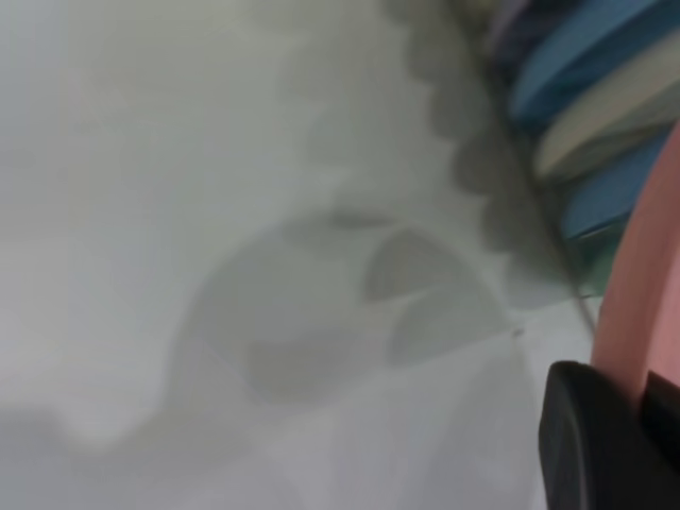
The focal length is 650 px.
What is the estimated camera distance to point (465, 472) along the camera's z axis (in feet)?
1.127

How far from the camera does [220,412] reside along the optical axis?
0.958 feet

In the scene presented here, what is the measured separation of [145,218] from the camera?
11.66 inches

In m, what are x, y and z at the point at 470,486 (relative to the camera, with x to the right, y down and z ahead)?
(0.064, 0.117, 0.343)

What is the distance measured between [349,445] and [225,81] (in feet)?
0.631

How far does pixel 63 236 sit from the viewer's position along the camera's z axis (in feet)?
0.914

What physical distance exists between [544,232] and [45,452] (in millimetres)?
302

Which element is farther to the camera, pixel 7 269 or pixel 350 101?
pixel 350 101

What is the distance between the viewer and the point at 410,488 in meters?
0.326

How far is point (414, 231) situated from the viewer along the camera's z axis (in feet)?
1.198

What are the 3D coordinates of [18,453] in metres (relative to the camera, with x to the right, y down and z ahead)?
(-0.126, 0.074, 0.253)

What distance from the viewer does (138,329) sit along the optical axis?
284 millimetres

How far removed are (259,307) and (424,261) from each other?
102mm

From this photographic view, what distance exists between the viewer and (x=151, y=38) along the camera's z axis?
318 millimetres

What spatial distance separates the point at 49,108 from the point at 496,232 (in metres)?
0.249

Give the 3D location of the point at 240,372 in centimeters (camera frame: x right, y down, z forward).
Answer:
(-4.9, 5.1, 30.1)

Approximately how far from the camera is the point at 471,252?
38.1 centimetres

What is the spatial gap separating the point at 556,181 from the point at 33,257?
0.275 metres

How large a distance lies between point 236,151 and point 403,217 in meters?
0.099

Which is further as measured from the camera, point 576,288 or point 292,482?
point 576,288
